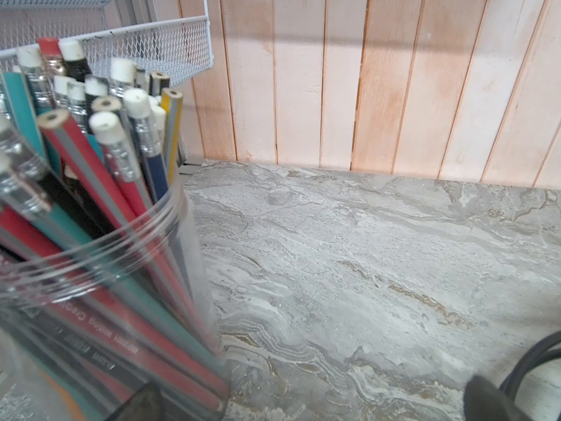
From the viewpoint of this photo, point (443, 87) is 0.40 m away.
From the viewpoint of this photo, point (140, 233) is 0.11 m away.
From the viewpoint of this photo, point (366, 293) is 0.27 m away.
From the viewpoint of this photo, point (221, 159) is 0.48 m away.
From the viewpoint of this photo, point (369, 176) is 0.43 m away.
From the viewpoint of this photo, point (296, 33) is 0.41 m away.
